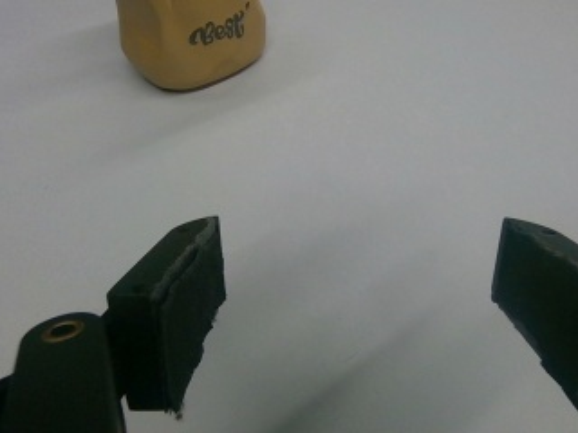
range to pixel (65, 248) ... 183 mm
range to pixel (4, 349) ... 158 mm
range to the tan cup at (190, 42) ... 214 mm
